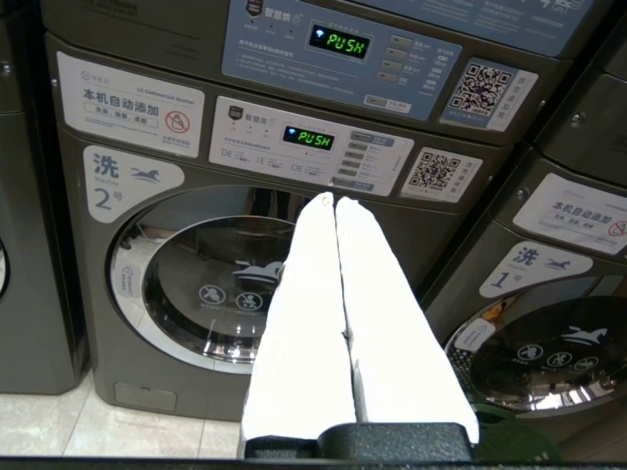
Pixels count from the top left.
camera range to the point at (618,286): 80.8 cm
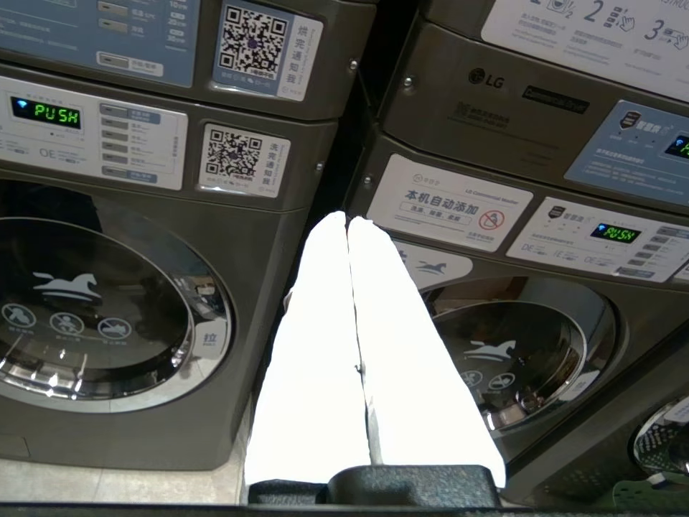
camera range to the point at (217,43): 46.5 cm
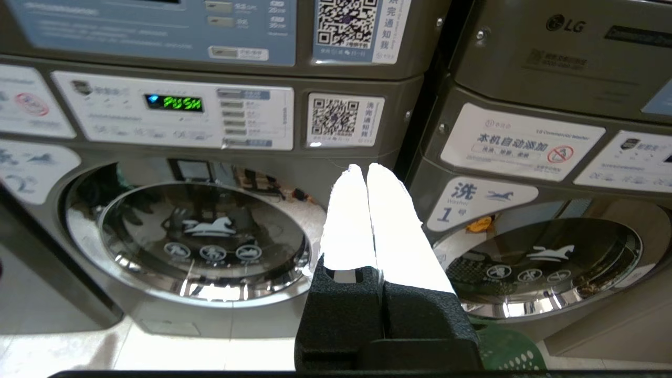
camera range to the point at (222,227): 66.6 cm
